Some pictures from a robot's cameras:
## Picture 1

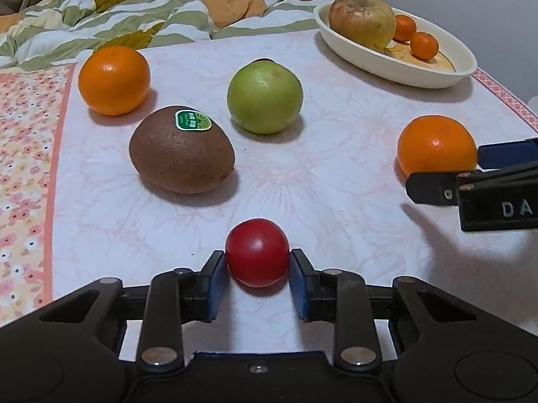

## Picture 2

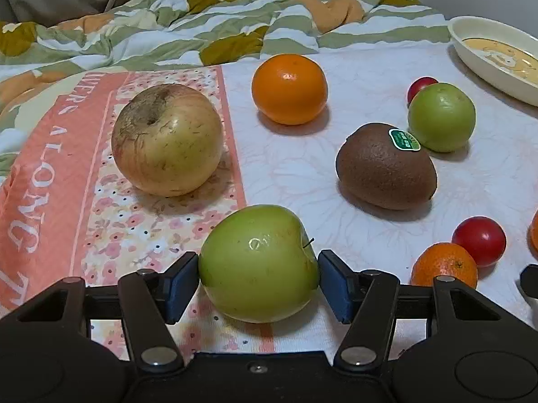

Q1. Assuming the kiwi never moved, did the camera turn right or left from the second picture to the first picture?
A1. Right.

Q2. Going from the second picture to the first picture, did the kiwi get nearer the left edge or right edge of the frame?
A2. Left edge.

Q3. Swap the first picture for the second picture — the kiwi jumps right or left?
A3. Right.

